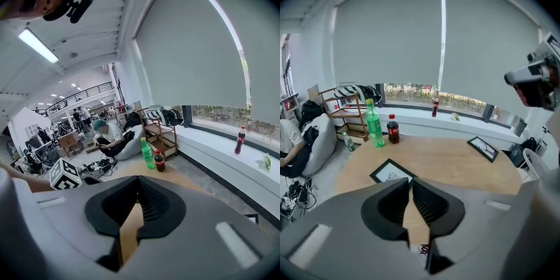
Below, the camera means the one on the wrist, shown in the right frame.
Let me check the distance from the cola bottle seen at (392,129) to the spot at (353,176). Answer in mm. 282 mm
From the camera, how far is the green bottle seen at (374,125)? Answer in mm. 331 mm
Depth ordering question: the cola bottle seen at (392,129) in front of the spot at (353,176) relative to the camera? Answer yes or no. no
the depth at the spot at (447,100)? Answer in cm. 116.2 cm
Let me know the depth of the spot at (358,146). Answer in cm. 98.5 cm
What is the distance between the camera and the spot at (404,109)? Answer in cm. 113.9 cm
